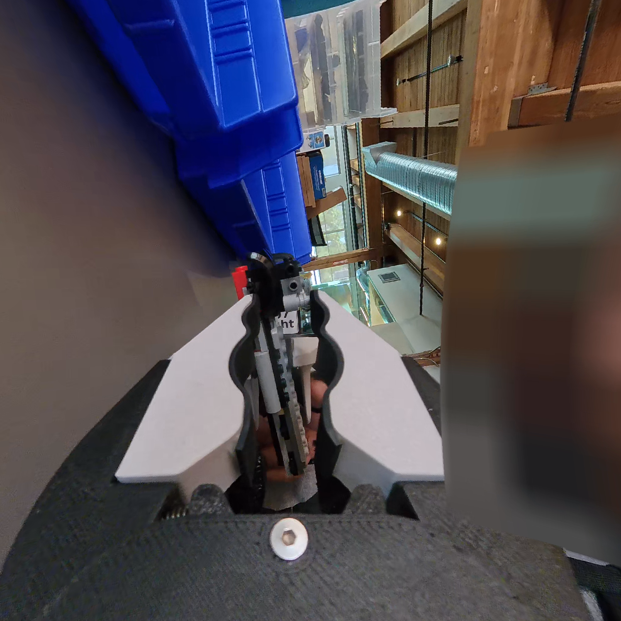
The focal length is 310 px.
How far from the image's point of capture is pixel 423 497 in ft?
0.194

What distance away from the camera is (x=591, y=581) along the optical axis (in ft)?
0.745

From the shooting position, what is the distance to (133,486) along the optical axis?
0.188 feet

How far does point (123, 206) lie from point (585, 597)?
15.33 inches

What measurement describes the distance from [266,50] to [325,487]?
12.61 inches

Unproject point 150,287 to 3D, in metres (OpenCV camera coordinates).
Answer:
(-0.094, -0.012, 0.175)

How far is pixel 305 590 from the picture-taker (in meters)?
0.042

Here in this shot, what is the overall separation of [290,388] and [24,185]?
141 mm

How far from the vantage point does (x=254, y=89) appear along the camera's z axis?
0.697 feet

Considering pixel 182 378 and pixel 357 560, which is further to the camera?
pixel 182 378

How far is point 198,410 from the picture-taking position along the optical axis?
74 mm

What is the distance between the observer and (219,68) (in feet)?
0.711

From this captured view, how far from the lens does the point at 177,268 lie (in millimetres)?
219

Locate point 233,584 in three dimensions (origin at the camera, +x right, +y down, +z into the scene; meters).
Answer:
(-0.011, 0.040, 0.042)

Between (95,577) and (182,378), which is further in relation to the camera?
(182,378)

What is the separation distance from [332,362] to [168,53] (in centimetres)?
17.2

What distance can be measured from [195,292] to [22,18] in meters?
0.162

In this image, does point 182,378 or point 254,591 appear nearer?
point 254,591

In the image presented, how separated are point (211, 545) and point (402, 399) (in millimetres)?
54

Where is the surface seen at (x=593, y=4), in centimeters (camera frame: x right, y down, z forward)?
(164.6, -177.9, 209.6)

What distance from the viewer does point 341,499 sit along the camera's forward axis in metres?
0.222
